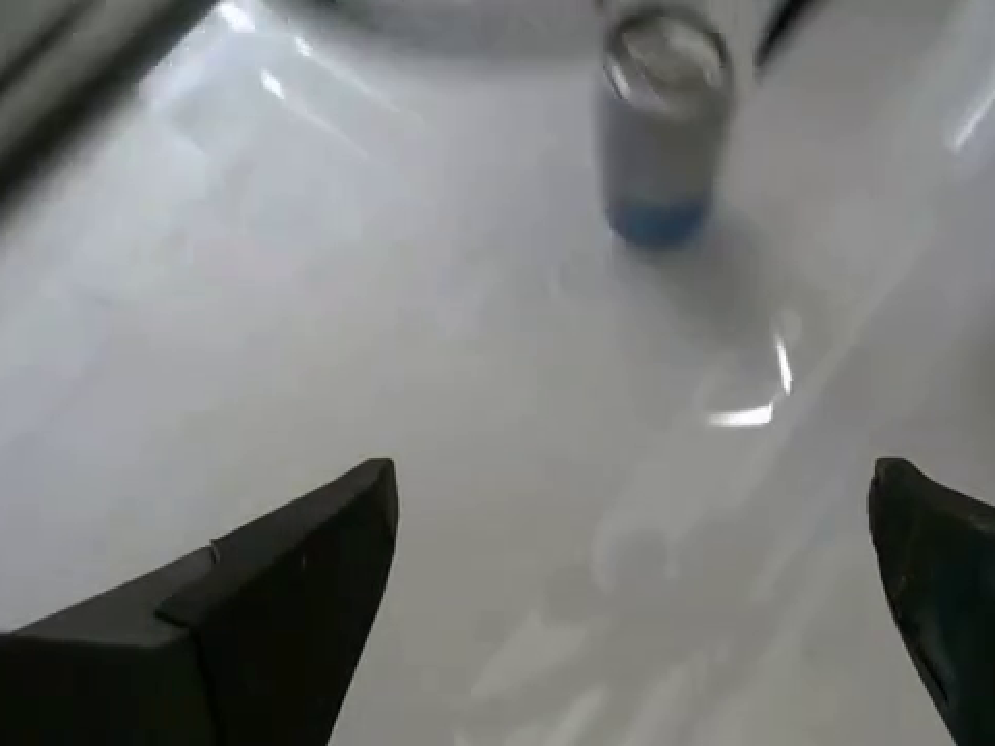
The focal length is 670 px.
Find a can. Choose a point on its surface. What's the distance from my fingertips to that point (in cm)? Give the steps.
Where the fingertips would meet: pixel (637, 495), depth ≈ 11.0 cm
Can: pixel (668, 81), depth ≈ 28.9 cm
Ahead = object depth - fingertip depth = 28.9 - 11.0 = 17.9 cm
Right of the fingertips ≈ 3.0 cm
Down from the fingertips ≈ -14.7 cm
Straight-line distance = sqrt(ahead^2 + right^2 + down^2) = sqrt(17.9^2 + 3.0^2 + (-14.7)^2) = 23.4 cm
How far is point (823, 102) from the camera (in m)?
0.40
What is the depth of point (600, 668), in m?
0.34
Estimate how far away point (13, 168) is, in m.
0.44
